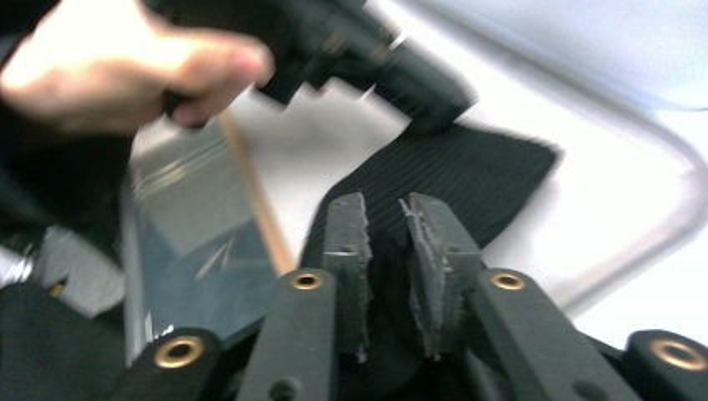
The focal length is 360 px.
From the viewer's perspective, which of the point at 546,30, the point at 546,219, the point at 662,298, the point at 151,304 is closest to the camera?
the point at 662,298

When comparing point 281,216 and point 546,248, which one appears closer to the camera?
point 546,248

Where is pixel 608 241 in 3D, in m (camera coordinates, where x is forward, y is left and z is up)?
(0.131, -0.093, -0.015)

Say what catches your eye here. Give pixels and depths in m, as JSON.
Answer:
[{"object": "sock", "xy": [466, 176], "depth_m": 0.156}]

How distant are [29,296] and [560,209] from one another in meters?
0.287

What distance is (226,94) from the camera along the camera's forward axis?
0.457ft

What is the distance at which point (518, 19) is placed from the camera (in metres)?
0.201

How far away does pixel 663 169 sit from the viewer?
141mm

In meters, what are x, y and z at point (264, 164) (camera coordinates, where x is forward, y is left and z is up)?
(0.205, 0.050, 0.020)

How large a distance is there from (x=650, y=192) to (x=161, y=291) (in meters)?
0.211

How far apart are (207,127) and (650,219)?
0.240 m

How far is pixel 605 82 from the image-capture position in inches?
6.86

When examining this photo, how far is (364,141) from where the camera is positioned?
0.641 feet

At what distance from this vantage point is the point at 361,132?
20.0cm

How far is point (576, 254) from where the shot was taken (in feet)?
0.428

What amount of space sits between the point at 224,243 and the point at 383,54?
0.375 ft

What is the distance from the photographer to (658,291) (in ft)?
0.385

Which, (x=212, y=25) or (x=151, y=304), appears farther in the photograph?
(x=151, y=304)
